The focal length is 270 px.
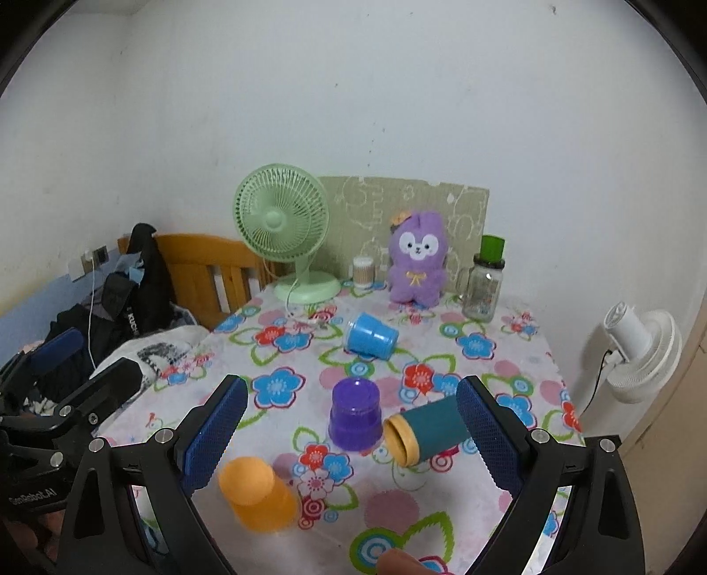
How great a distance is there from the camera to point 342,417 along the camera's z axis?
0.917 feet

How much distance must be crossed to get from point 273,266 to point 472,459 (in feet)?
2.28

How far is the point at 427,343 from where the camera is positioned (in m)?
0.50

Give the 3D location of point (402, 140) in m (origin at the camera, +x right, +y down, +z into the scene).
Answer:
(0.122, -0.392, 0.566)

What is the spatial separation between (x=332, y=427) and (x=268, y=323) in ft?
1.08

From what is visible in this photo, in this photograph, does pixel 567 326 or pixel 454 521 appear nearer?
pixel 454 521

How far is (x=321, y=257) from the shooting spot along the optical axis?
77.1 centimetres

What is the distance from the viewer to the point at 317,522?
0.22 metres

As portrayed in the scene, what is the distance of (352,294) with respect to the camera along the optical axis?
27.17 inches

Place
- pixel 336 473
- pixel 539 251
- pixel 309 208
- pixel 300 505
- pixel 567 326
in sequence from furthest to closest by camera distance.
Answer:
1. pixel 567 326
2. pixel 539 251
3. pixel 309 208
4. pixel 336 473
5. pixel 300 505

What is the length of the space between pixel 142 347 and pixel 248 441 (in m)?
0.52

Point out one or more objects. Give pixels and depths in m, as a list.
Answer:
- teal cup (424, 436): 0.263 m
- counter (522, 354): 0.454 m

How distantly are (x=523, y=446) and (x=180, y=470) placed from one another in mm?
103

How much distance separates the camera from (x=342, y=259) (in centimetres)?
75.6

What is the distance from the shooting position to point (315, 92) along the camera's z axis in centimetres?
54.9

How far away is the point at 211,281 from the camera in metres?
0.90

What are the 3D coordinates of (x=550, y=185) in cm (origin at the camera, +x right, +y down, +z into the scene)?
(49.7, -29.3, 49.9)

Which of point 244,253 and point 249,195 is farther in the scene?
point 244,253
